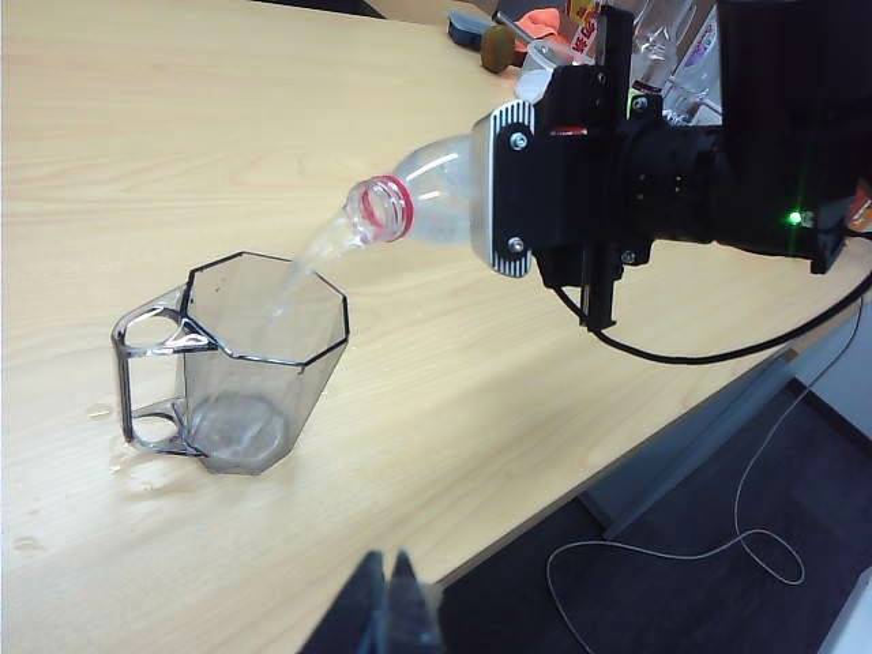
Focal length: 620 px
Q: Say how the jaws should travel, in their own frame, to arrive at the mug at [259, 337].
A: 97mm to the left / 91mm down / 232mm forward
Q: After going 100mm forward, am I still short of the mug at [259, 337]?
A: yes
